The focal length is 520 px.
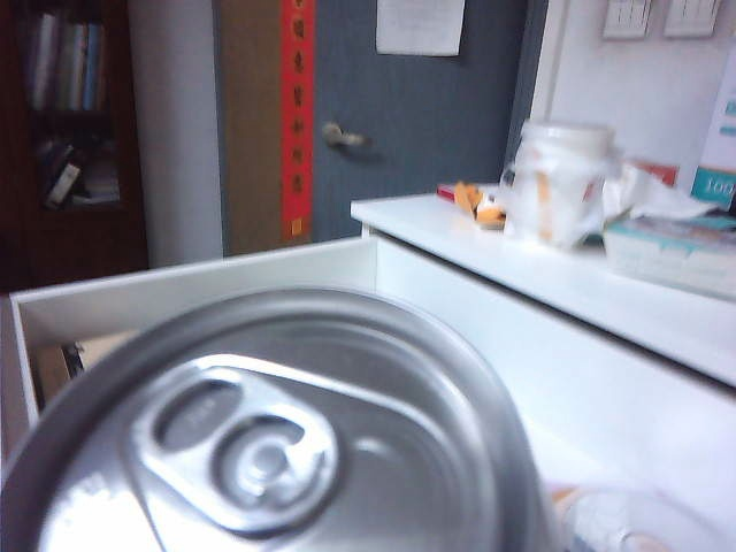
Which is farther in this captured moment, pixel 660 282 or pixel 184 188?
pixel 184 188

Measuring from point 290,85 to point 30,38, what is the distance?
2.780 ft

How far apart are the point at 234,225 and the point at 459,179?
3.325ft

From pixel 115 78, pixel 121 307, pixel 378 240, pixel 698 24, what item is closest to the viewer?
pixel 121 307

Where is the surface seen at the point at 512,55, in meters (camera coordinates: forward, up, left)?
(1.212, 0.504, -0.317)

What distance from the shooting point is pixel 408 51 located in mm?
1278

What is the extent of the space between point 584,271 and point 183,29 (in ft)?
6.08

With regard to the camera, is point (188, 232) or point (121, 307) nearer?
point (121, 307)

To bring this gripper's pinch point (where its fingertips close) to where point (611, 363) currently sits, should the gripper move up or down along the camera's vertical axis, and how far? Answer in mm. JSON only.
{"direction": "down", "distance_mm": 37}

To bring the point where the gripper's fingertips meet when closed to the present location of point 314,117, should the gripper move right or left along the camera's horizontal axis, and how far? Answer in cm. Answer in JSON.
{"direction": "left", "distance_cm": 15.9}

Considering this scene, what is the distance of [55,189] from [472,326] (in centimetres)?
183.9

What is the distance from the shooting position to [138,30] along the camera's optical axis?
186.7 centimetres

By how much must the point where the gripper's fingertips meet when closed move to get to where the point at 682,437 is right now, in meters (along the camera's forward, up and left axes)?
(0.297, -0.085, -0.239)

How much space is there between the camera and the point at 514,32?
1.20 metres

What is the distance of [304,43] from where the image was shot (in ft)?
6.29

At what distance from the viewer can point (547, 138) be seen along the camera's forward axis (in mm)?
514

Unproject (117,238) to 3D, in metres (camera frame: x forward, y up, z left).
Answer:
(2.019, 0.137, 0.987)

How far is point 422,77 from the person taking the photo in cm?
128.7

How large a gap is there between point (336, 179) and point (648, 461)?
3.913ft

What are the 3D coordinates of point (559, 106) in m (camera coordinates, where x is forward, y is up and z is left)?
(1.169, 0.374, -0.411)

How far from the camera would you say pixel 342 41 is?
4.439 feet

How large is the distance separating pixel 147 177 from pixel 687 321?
204.9 cm

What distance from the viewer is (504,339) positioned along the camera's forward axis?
52.6 cm

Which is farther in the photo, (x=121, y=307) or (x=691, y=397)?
(x=121, y=307)

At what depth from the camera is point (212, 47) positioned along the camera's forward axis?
1.90 m

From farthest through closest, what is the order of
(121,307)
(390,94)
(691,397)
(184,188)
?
(184,188), (390,94), (121,307), (691,397)

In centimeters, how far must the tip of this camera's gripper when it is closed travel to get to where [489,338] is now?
46.6
